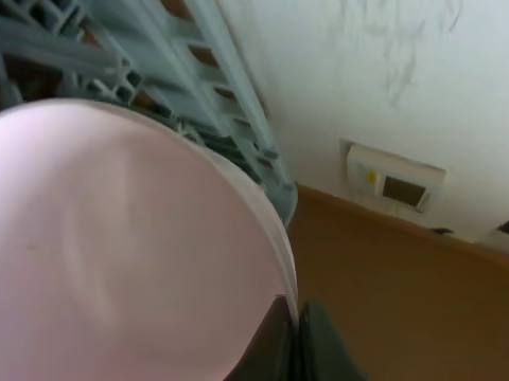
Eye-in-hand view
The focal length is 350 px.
Operator: Sighting down the gripper, is the plate @ 97,233 within 40 millimeters of that line? True or false?
Robot: False
Operator: How far to go forward till I'm level with the plate @ 97,233?
Robot: It's 41 millimeters.
